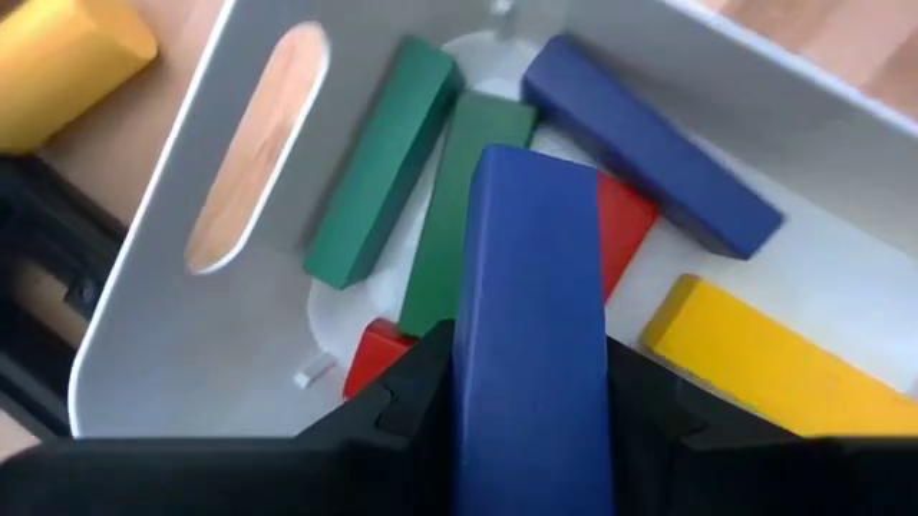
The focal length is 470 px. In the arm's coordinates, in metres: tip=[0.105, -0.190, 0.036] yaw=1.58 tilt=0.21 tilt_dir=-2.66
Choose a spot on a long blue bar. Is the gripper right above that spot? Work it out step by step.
Long blue bar: pixel (530, 303)
Going straight down, the gripper lands at: (505, 344)
Error right in the image ≈ 0.004 m
Error up in the image ≈ 0.017 m
Image right, in the arm's axes = (cos(yaw), sin(yaw)) = (cos(1.58), sin(1.58)) = (-0.009, 1.000)
Image up, in the arm's axes = (-sin(yaw), cos(yaw)) = (-1.000, -0.009)
Move = error right × image right + error up × image up = 0.004 × (-0.009, 1.000) + 0.017 × (-1.000, -0.009) = (-0.017, 0.004) m
Goal = tip + move = (0.105, -0.190) + (-0.017, 0.004) = (0.088, -0.186) m
Distance to move = √((-0.017)² + 0.004²) = 0.017 m
Lined up (within 0.02 m)? 0.017 < 0.02, so yes
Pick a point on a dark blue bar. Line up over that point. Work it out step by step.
Dark blue bar: pixel (653, 144)
Going straight down, the gripper lands at: (505, 344)
Error right in the image ≈ 0.036 m
Error up in the image ≈ 0.047 m
Image right, in the arm's axes = (cos(yaw), sin(yaw)) = (cos(1.58), sin(1.58)) = (-0.009, 1.000)
Image up, in the arm's axes = (-sin(yaw), cos(yaw)) = (-1.000, -0.009)
Move = error right × image right + error up × image up = 0.036 × (-0.009, 1.000) + 0.047 × (-1.000, -0.009) = (-0.047, 0.036) m
Goal = tip + move = (0.105, -0.190) + (-0.047, 0.036) = (0.058, -0.154) m
Distance to move = √((-0.047)² + 0.036²) = 0.059 m
Lined up before moving (within 0.02 m)? 0.059 ≥ 0.02, so no
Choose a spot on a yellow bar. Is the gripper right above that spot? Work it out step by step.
Yellow bar: pixel (768, 360)
Going straight down, the gripper lands at: (505, 344)
Error right in the image ≈ 0.071 m
Error up in the image ≈ -0.010 m
Image right, in the arm's axes = (cos(yaw), sin(yaw)) = (cos(1.58), sin(1.58)) = (-0.009, 1.000)
Image up, in the arm's axes = (-sin(yaw), cos(yaw)) = (-1.000, -0.009)
Move = error right × image right + error up × image up = 0.071 × (-0.009, 1.000) + (-0.010) × (-1.000, -0.009) = (0.009, 0.071) m
Goal = tip + move = (0.105, -0.190) + (0.009, 0.071) = (0.114, -0.119) m
Distance to move = √(0.009² + 0.071²) = 0.072 m
Lined up (within 0.02 m)? 0.072 ≥ 0.02, so no
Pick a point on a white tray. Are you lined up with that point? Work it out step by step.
White tray: pixel (174, 330)
Going straight down, the gripper lands at: (505, 344)
Error right in the image ≈ -0.073 m
Error up in the image ≈ 0.005 m
Image right, in the arm's axes = (cos(yaw), sin(yaw)) = (cos(1.58), sin(1.58)) = (-0.009, 1.000)
Image up, in the arm's axes = (-sin(yaw), cos(yaw)) = (-1.000, -0.009)
Move = error right × image right + error up × image up = -0.073 × (-0.009, 1.000) + 0.005 × (-1.000, -0.009) = (-0.004, -0.073) m
Goal = tip + move = (0.105, -0.190) + (-0.004, -0.073) = (0.101, -0.263) m
Distance to move = √((-0.004)² + (-0.073)²) = 0.073 m
Lined up (within 0.02 m)? 0.073 ≥ 0.02, so no
